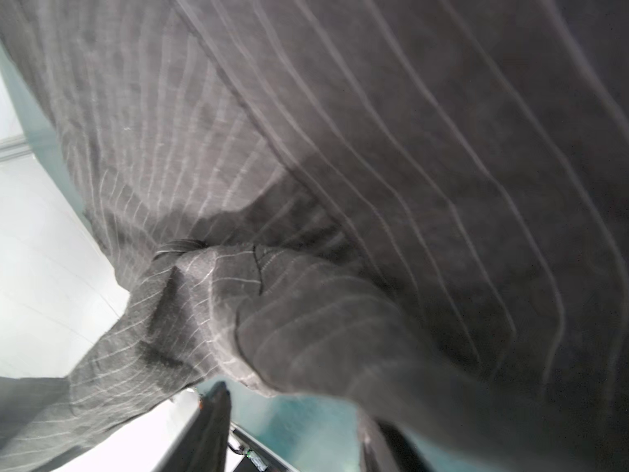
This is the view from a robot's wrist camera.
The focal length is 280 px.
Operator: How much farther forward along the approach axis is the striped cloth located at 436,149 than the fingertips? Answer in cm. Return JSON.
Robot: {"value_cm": 1.0}
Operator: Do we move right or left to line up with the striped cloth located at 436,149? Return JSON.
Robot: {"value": "right"}
